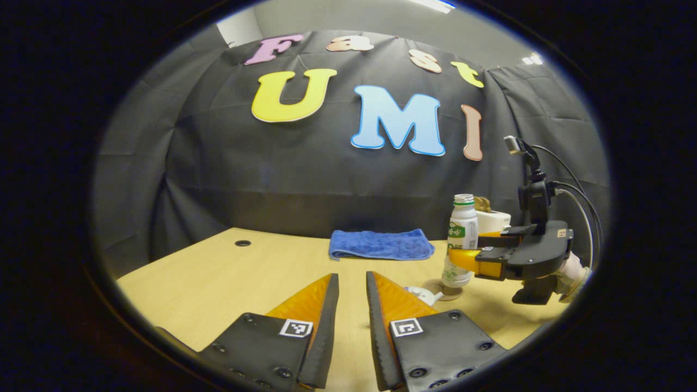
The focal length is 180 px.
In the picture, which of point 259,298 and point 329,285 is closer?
point 329,285

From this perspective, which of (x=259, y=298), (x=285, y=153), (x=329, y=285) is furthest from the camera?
(x=285, y=153)

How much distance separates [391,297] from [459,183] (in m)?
0.704

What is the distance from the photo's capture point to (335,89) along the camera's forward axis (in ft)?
1.913

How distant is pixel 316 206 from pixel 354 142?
0.971 feet

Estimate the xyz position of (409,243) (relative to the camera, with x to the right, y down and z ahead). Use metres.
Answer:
(0.205, 0.173, 0.544)

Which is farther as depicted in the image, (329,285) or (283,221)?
(283,221)

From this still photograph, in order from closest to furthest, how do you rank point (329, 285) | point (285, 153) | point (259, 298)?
1. point (329, 285)
2. point (259, 298)
3. point (285, 153)

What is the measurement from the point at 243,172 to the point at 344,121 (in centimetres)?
44.1

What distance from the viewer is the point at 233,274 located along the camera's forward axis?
29.9 cm

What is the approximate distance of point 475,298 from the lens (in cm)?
24.1

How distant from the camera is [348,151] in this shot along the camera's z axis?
1.973 feet

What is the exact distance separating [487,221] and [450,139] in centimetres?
40.6

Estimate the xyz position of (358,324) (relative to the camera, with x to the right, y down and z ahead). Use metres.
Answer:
(0.015, 0.236, 0.215)

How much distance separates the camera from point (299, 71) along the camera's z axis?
55.4 cm

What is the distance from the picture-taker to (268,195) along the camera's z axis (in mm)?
595

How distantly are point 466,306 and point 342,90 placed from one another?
88.4 centimetres

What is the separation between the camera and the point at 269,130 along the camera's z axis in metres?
0.556

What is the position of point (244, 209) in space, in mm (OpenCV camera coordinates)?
(-418, 50, 601)

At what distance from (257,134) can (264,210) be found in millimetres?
334

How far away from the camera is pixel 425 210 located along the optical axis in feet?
2.093

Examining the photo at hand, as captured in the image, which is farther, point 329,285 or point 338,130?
point 338,130

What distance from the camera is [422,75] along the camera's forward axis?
587 mm
